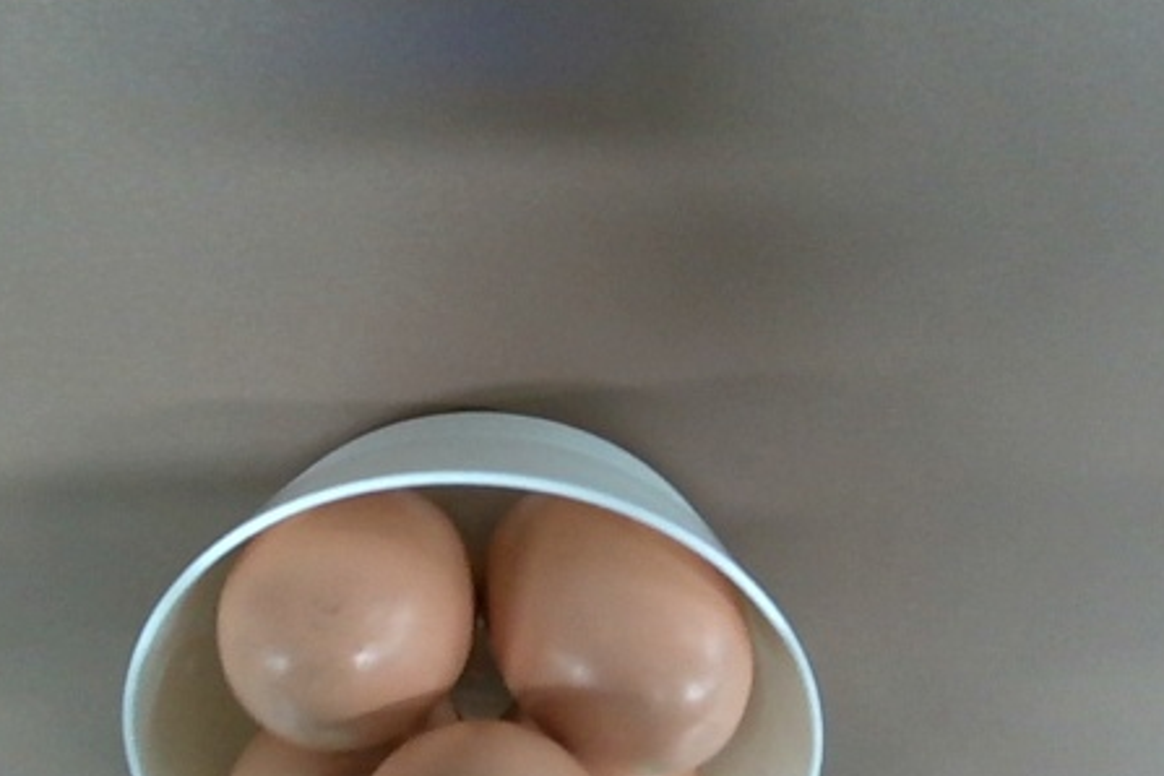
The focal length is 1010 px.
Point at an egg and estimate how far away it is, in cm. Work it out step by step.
Position in the image: (347, 600)
Edge pixels: (220, 657), (472, 594)
Apparent size = √((472 - 220)² + (657 - 594)²) = 260 px
Real size ≈ 4.1 cm
Distance = focal length · real size / apparent size = 1010 · 4.1 / 260 = 15.9 cm
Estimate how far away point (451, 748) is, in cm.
14.4
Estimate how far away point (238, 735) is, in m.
0.20
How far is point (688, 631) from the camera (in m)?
0.16
